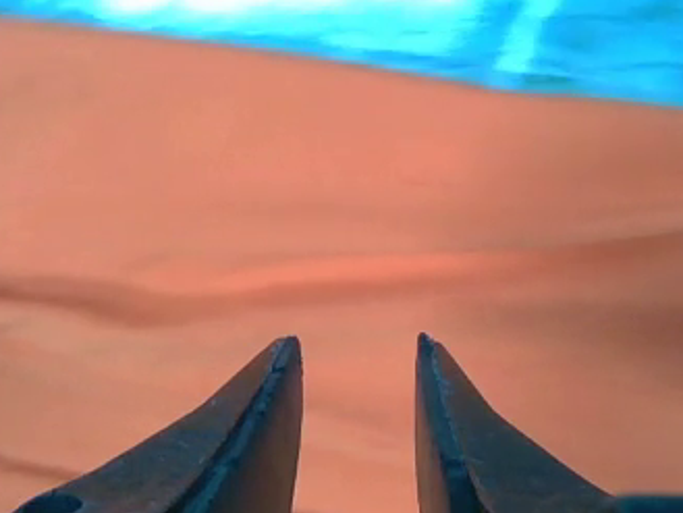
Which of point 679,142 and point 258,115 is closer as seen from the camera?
point 679,142

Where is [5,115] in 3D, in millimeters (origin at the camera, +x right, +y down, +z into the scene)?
(-93, -39, 232)

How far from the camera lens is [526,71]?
0.622ft

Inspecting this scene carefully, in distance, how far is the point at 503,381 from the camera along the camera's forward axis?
0.207 m

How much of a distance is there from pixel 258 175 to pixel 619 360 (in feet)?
0.339

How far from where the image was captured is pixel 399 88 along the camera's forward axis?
20.0 centimetres

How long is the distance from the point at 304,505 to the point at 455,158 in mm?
110

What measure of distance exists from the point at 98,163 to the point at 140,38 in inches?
1.43

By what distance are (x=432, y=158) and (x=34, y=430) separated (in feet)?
0.514

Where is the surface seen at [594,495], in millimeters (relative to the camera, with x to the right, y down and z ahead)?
(25, 23, 78)

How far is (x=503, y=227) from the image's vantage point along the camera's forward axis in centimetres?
19.9

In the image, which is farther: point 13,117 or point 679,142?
point 13,117

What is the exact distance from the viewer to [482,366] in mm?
208

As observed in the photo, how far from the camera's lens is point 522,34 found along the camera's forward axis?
188 mm

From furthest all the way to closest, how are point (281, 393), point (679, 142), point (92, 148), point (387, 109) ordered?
point (92, 148) > point (387, 109) > point (679, 142) > point (281, 393)

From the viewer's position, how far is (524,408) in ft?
0.681

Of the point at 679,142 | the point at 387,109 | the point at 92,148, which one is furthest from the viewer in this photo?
the point at 92,148

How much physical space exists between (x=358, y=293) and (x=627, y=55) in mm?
89

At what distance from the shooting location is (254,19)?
20.9 centimetres

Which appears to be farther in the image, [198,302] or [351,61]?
[198,302]

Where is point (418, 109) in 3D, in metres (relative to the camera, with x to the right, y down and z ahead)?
(0.019, -0.036, 0.199)

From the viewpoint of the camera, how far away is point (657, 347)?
192 millimetres

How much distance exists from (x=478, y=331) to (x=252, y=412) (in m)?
0.110
